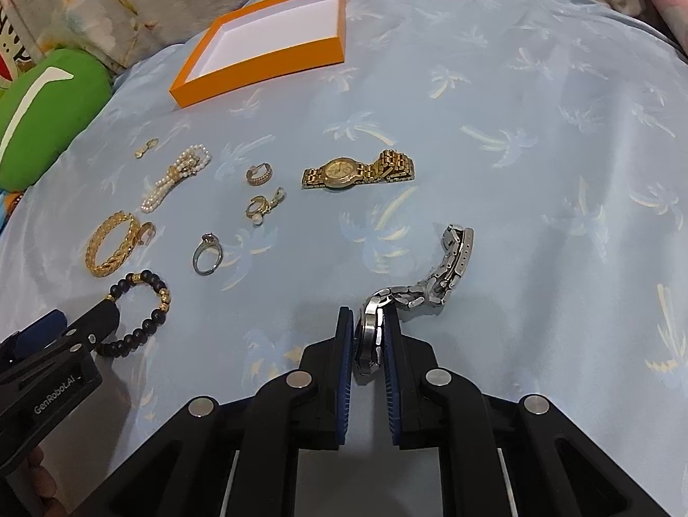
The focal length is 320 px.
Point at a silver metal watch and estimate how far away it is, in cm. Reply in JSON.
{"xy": [431, 291], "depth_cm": 12.9}
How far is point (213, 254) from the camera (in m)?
0.167
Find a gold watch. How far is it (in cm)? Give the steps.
Location: (342, 172)
Edge pixels: (303, 176), (412, 163)
Span in pixels = √((412 − 303)² + (176 − 163)²) = 110 px
True span ≈ 6.5 cm
Depth = focal length × true span ÷ span in pixels = 320 × 6.5 ÷ 110 = 18.9 cm
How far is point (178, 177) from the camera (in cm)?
21.2
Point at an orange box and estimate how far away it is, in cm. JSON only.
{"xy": [288, 33], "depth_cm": 34.5}
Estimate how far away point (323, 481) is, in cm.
9.4
